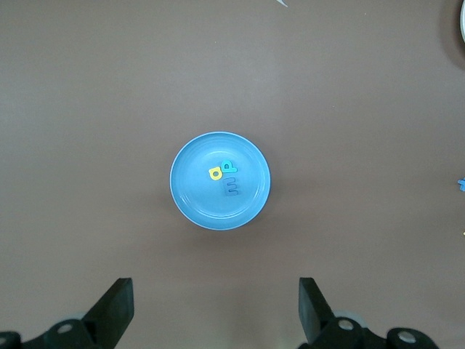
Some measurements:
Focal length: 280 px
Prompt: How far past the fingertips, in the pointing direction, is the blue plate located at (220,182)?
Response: 40.9 centimetres

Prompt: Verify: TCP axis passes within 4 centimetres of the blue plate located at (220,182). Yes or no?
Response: yes

